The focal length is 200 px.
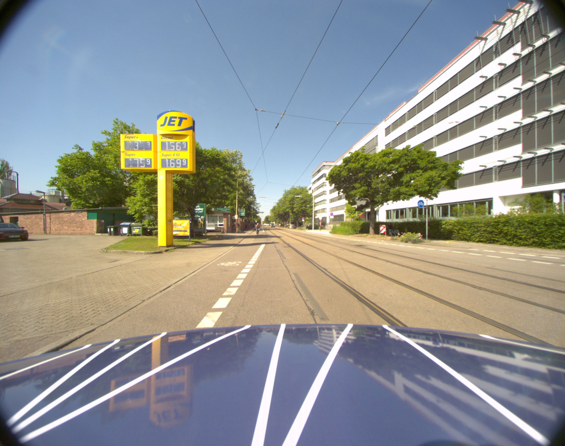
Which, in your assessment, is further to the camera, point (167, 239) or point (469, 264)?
point (167, 239)

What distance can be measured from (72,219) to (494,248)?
137 ft

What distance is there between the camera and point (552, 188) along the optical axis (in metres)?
16.1

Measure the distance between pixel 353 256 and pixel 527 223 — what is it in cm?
1072

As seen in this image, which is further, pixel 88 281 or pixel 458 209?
pixel 458 209

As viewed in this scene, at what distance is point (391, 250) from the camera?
38.6 ft

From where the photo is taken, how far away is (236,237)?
24.8m

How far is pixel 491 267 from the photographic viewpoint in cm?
714

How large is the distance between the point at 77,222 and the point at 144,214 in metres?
12.5

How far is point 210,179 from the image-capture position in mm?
23165

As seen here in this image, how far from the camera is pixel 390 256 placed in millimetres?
10035

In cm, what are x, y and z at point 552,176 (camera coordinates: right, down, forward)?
(2179, -396, 1610)

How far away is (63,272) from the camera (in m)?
6.98

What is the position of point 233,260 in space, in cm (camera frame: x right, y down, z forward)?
(-239, 168, 940)

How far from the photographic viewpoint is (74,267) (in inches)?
305

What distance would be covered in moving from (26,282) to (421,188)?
66.1ft

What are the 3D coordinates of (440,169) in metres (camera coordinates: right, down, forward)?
(12.33, -4.35, 15.60)

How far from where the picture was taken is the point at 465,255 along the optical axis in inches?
387

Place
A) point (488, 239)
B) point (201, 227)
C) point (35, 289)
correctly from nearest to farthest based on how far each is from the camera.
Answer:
1. point (35, 289)
2. point (488, 239)
3. point (201, 227)

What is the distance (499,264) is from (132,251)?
16739mm

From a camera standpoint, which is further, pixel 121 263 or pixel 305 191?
pixel 305 191

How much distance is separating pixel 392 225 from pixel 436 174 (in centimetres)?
763

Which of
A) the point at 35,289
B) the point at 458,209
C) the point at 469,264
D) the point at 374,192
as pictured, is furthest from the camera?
the point at 458,209
